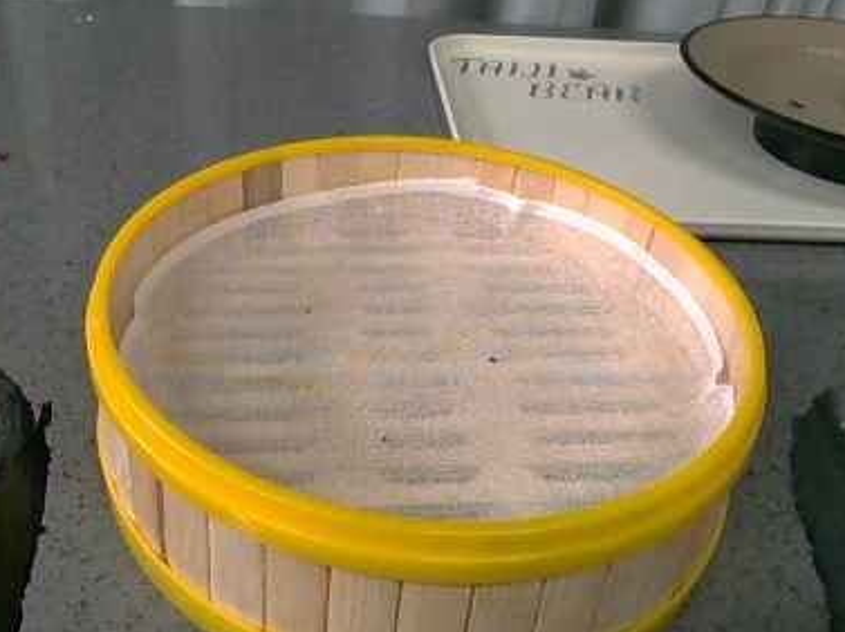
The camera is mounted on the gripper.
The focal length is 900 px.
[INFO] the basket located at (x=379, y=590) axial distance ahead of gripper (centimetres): 6.9
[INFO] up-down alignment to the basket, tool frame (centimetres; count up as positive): -10.9
